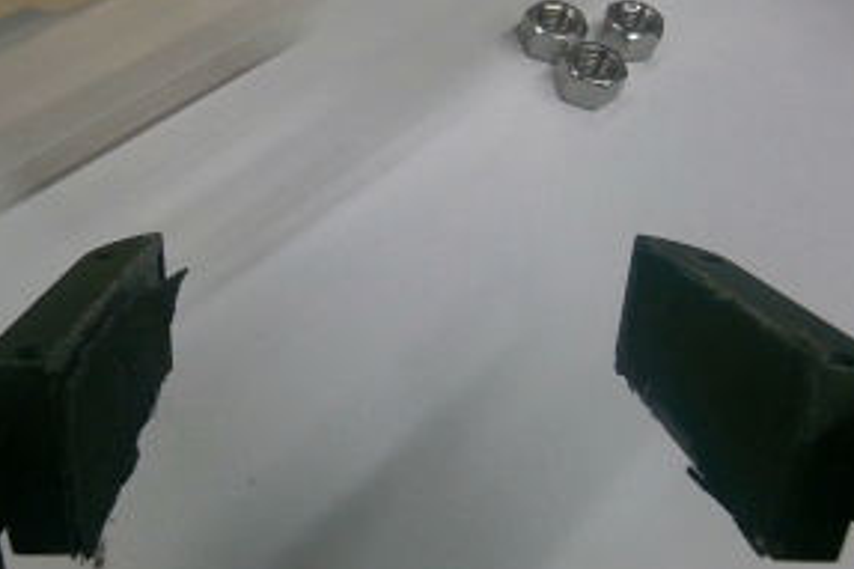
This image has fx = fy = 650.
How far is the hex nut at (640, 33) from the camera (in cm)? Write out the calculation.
Real size ≈ 2.1 cm
Edge pixels: (606, 22), (660, 40)
Size in pixels = √((660 - 606)² + (40 - 22)²) = 57 px
Depth = focal length · real size / size in pixels = 650 · 2.1 / 57 = 23.9 cm
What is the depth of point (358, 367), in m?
0.177
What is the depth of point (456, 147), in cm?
22.1
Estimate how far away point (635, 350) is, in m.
0.096
